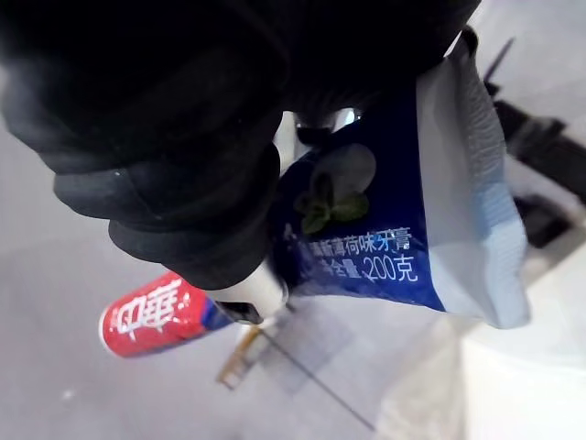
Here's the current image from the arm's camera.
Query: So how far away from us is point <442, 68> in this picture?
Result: 70 mm
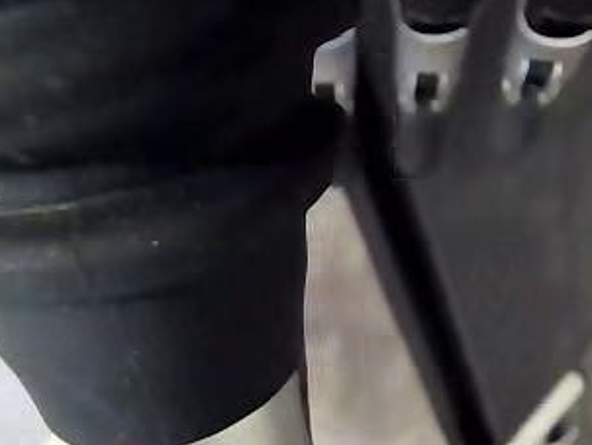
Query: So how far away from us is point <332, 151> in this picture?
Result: 83 mm
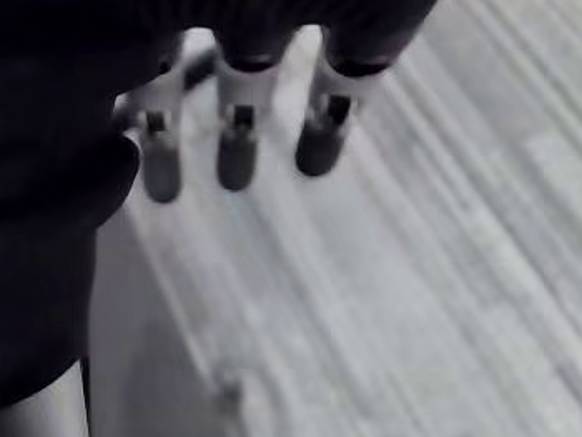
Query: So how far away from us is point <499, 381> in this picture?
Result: 550 mm
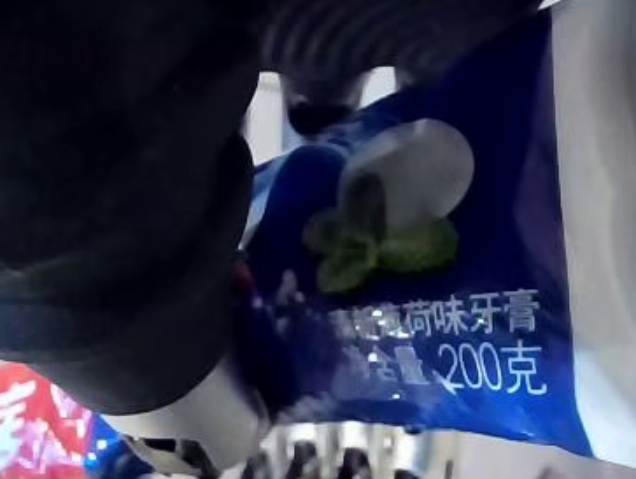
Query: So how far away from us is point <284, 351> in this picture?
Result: 101 mm
